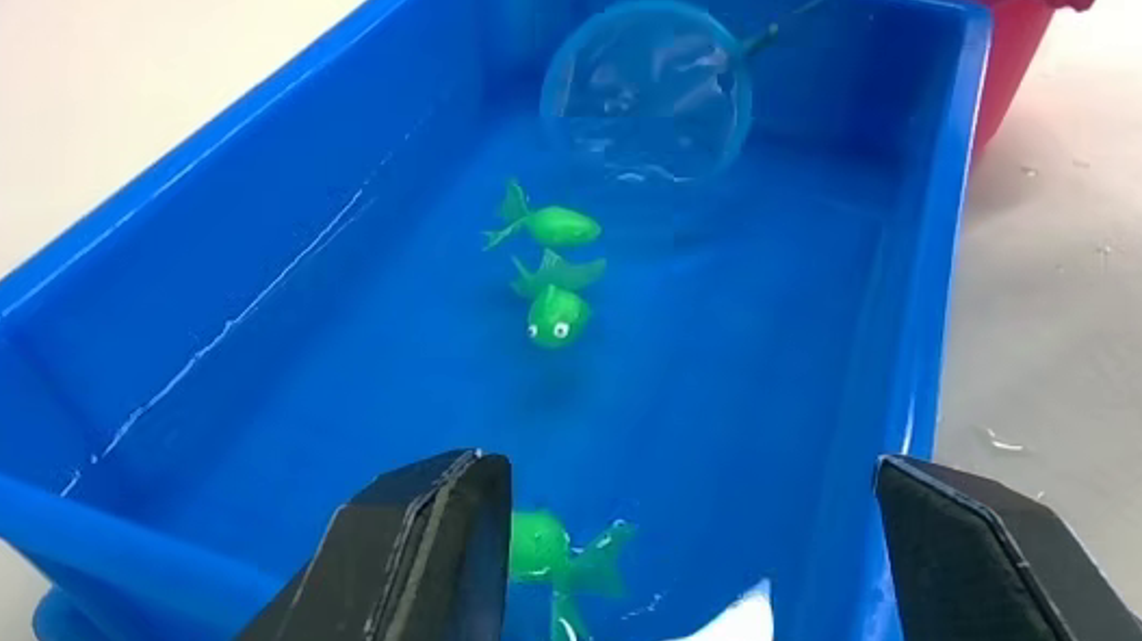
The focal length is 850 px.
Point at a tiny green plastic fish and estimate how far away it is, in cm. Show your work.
Location: (560, 310)
Opposite edges: (516, 292), (591, 307)
Span in the image = √((591 - 516)² + (307 - 292)²) = 76 px
Real span ≈ 2.2 cm
Depth = focal length × real span / span in the image = 850 × 2.2 / 76 = 24.6 cm
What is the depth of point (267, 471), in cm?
19.5
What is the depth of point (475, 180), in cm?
27.1
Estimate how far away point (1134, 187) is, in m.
0.354
